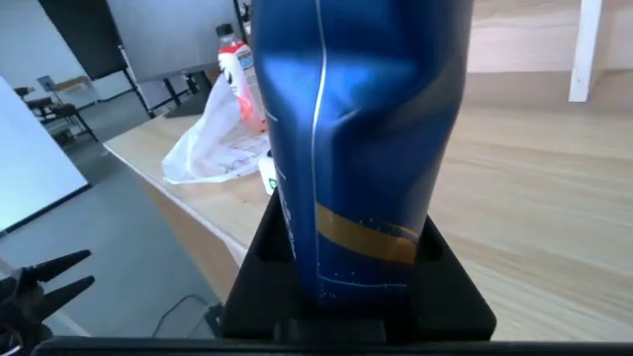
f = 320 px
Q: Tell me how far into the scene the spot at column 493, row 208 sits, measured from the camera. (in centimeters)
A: 31.2
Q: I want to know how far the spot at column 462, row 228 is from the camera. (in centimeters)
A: 30.4
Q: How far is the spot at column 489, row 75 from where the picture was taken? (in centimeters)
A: 55.3
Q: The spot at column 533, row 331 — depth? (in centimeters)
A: 21.5
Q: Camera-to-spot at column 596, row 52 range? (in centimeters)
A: 38.9
